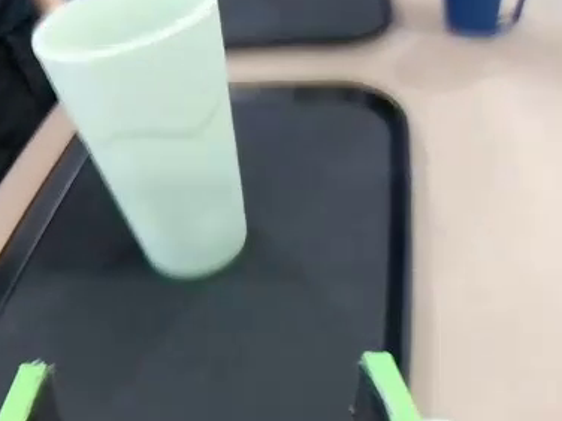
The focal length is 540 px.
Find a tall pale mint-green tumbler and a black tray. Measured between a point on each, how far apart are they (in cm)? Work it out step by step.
Tall pale mint-green tumbler: pixel (129, 52), depth ≈ 20.6 cm
Black tray: pixel (205, 391), depth ≈ 26.8 cm
Difference across the image ≈ 15.7 cm
Depth difference = 26.8 - 20.6 = 6.2 cm
Total distance = sqrt(difference across the image^2 + depth difference^2) = sqrt(15.7^2 + 6.2^2) = 16.9 cm
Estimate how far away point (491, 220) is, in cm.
30.8
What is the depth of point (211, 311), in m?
0.304
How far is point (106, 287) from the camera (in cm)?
33.2
